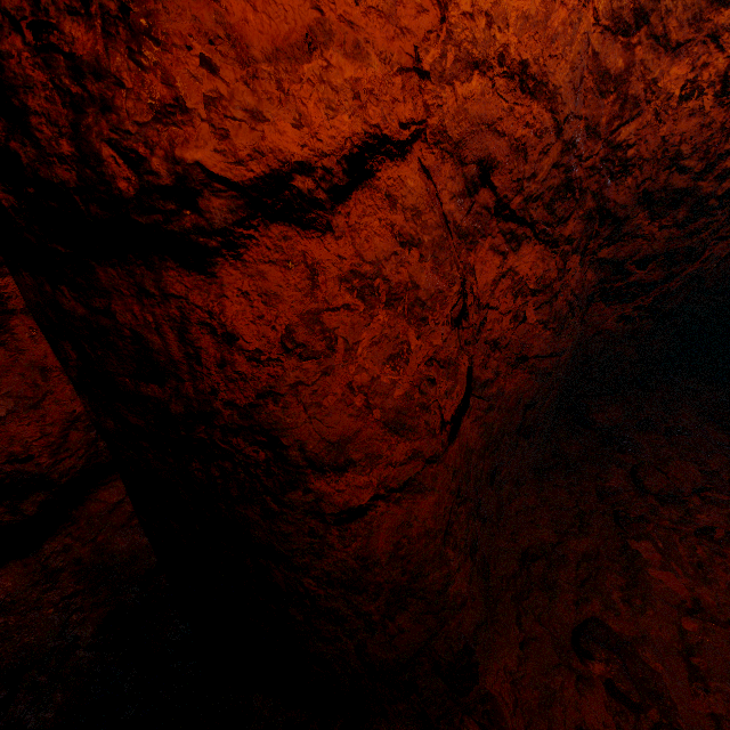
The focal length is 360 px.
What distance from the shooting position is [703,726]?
125 centimetres

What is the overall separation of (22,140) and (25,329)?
0.50m

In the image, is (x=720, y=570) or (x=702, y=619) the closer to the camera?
(x=702, y=619)

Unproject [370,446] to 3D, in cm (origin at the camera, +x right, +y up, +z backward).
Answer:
(2, -30, -134)

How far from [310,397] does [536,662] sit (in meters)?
1.39

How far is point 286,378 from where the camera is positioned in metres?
1.16

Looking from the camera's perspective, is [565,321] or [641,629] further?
[565,321]

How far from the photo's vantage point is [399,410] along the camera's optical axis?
1438mm

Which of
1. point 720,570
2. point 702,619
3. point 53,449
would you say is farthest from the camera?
point 720,570

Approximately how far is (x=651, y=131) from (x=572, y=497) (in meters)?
2.11

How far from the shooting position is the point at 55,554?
1.25 metres

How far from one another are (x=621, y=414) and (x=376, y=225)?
248cm

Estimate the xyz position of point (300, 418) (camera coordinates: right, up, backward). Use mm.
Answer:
(-212, -175, -1202)

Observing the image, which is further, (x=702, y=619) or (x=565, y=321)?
(x=565, y=321)

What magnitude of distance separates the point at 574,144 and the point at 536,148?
0.34 meters

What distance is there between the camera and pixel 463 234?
1637mm

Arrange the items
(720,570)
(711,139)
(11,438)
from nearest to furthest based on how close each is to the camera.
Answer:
(11,438), (720,570), (711,139)

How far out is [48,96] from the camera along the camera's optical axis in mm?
840

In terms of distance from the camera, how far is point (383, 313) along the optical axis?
1.39 metres

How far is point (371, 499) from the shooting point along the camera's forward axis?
1318 mm

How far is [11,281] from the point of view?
103cm

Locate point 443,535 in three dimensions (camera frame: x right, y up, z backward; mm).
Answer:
(320, -699, -1497)

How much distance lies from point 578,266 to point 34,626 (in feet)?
10.0
